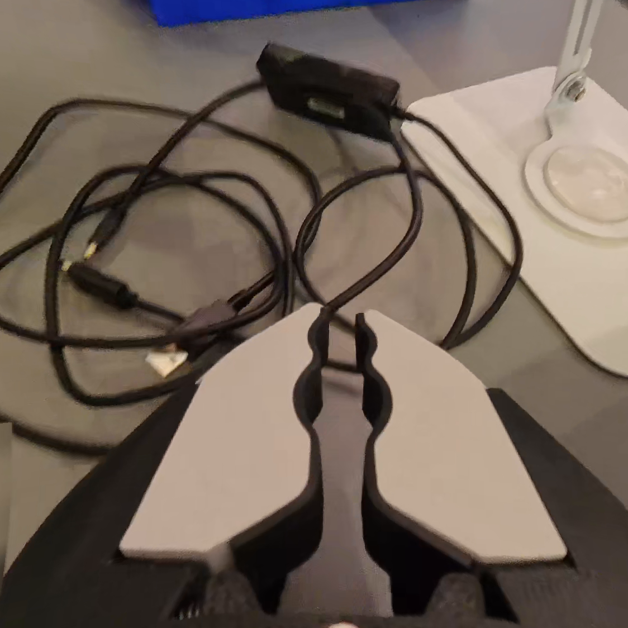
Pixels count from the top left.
Of the two, the spot at (462, 79) and the black USB hub at pixel (329, 93), the farther is the spot at (462, 79).
Of the two, the spot at (425, 37) and the spot at (148, 125), the farther is the spot at (425, 37).
Of the two, the spot at (521, 200) and the spot at (229, 419), the farther is the spot at (521, 200).
Of the two, the spot at (58, 484) and the spot at (308, 120), the farther is the spot at (308, 120).
A string stretched from the black USB hub at pixel (329, 93) to the spot at (229, 419) would measure 23 cm.
From the spot at (308, 120) to the spot at (521, 200) it is 15 cm.
